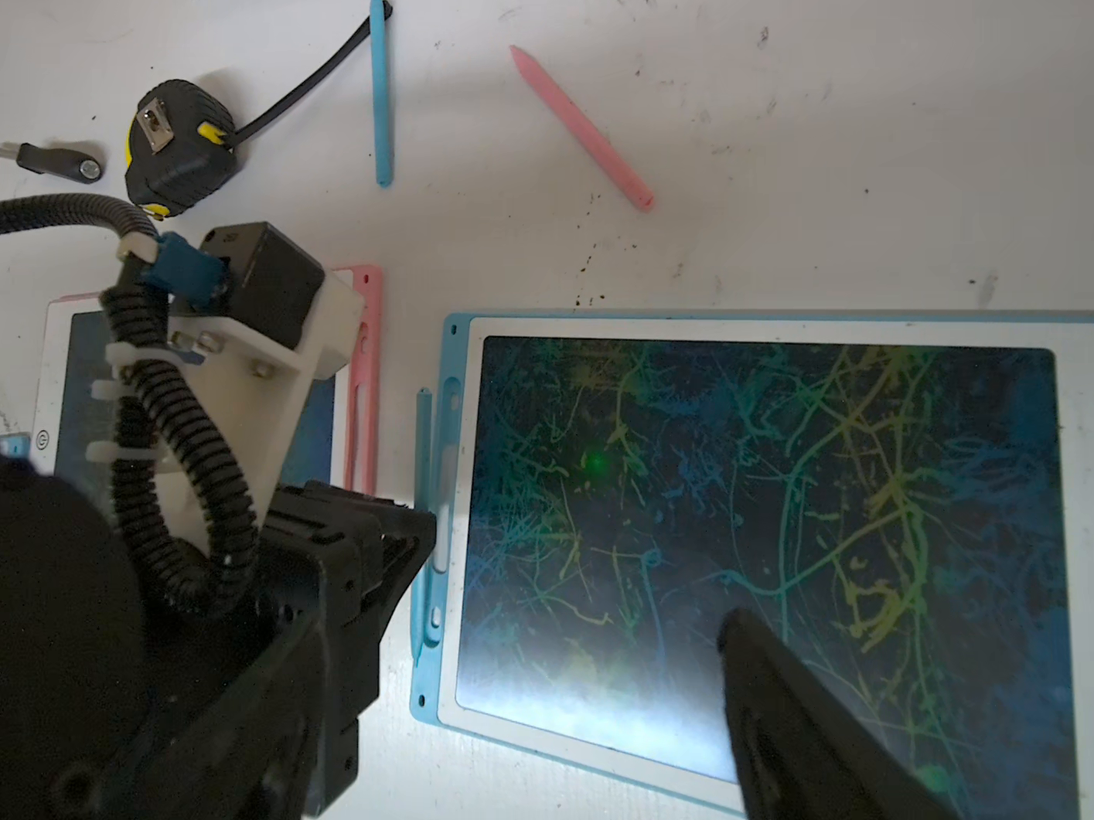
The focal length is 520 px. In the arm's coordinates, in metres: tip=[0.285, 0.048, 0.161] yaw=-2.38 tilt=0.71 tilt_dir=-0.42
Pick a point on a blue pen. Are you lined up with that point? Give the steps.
Blue pen: at (378, 12)
Going straight down, the gripper lands at: (615, 537)
Gap right in the picture ≈ -0.134 m
Gap up in the picture ≈ 0.275 m
Picture right, in the arm's axes = (cos(yaw), sin(yaw)) = (cos(-2.38), sin(-2.38)) = (-0.724, -0.690)
Picture up, in the arm's axes = (-sin(yaw), cos(yaw)) = (0.690, -0.724)
Move = gap right × picture right + gap up × picture up = -0.134 × (-0.724, -0.690) + 0.275 × (0.690, -0.724) = (0.287, -0.107) m
Target = tip + move = (0.285, 0.048) + (0.287, -0.107) = (0.572, -0.059) m
Length of the move = √(0.287² + (-0.107)²) = 0.306 m
Lined up (within 0.02 m)? 0.306 ≥ 0.02, so no
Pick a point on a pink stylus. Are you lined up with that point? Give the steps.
Pink stylus: at (533, 73)
Going straight down, the gripper lands at: (615, 537)
Gap right in the picture ≈ -0.039 m
Gap up in the picture ≈ 0.222 m
Picture right, in the arm's axes = (cos(yaw), sin(yaw)) = (cos(-2.38), sin(-2.38)) = (-0.724, -0.690)
Picture up, in the arm's axes = (-sin(yaw), cos(yaw)) = (0.690, -0.724)
Move = gap right × picture right + gap up × picture up = -0.039 × (-0.724, -0.690) + 0.222 × (0.690, -0.724) = (0.181, -0.134) m
Target = tip + move = (0.285, 0.048) + (0.181, -0.134) = (0.466, -0.086) m
Length of the move = √(0.181² + (-0.134)²) = 0.225 m
Lined up (within 0.02 m)? 0.225 ≥ 0.02, so no
